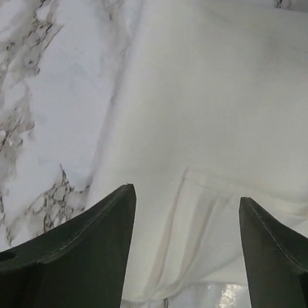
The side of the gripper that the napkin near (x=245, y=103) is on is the right.
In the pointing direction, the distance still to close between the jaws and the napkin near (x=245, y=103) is 14.5 cm.
